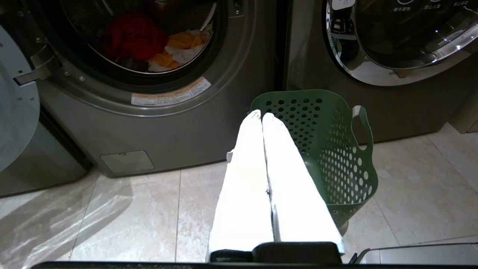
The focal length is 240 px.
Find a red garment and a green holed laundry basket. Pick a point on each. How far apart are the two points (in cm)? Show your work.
Red garment: pixel (135, 39), depth ≈ 90.7 cm
Green holed laundry basket: pixel (316, 115), depth ≈ 79.7 cm
Gap across the image ≈ 70.3 cm
Depth gap = 90.7 - 79.7 = 11.0 cm
Distance = √(gap across the image² + depth gap²) = √(70.3² + 11.0²) = 71.2 cm
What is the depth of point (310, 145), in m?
0.882
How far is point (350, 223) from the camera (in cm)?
76.3
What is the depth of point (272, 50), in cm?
67.5
